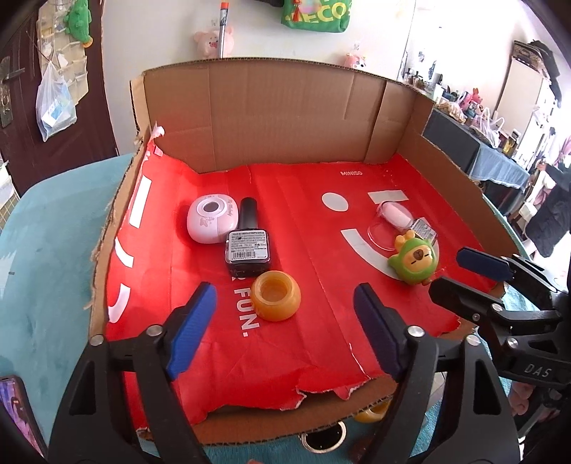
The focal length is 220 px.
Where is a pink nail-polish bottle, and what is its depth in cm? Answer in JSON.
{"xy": [399, 216], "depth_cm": 22.1}
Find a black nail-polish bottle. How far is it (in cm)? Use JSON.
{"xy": [247, 242], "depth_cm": 16.7}
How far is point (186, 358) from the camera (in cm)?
7.1
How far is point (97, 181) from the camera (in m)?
0.232
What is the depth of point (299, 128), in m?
0.248
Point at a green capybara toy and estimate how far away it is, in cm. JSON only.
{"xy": [413, 263], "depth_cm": 16.3}
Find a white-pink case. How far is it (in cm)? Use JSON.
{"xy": [212, 217], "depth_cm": 17.5}
